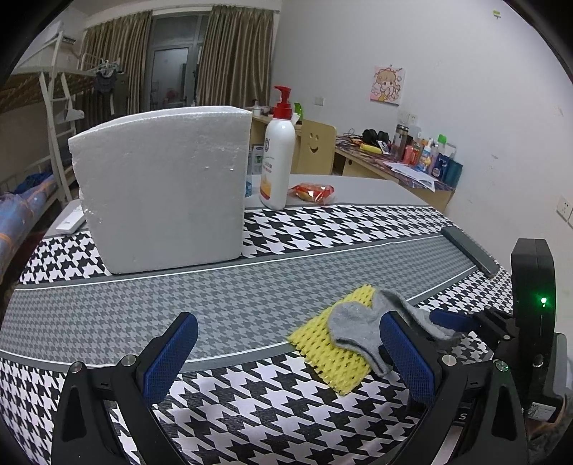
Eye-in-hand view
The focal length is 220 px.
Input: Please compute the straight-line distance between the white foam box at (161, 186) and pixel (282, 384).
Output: 19 centimetres.
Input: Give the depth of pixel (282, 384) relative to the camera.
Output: 14 centimetres.
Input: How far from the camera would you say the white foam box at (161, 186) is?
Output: 16 centimetres.
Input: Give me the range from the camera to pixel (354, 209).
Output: 41 centimetres.
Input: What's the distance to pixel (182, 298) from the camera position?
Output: 19 centimetres.
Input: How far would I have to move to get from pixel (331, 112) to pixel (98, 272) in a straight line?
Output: 219 centimetres.
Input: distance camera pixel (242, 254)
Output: 26 centimetres.
